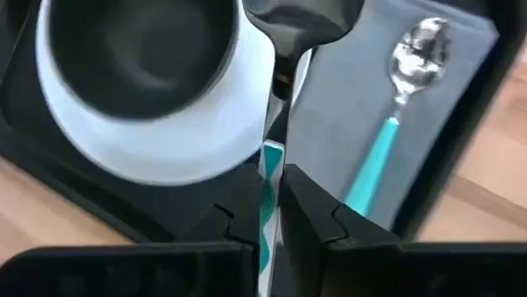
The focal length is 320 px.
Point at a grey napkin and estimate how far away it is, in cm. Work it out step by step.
Location: (348, 92)
Endpoints: (315, 55), (441, 126)
Apparent size = sqrt((441 - 315)**2 + (126 - 55)**2) = 145 px
Actual size ~ 11.6 cm
Distance from the camera = focal length * actual size / apparent size = 320 * 11.6 / 145 = 25.6 cm
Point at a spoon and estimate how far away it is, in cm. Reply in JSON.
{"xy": [419, 54], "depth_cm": 25.7}
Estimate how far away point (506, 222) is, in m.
0.25
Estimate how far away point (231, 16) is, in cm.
24.2
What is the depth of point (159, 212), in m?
0.31
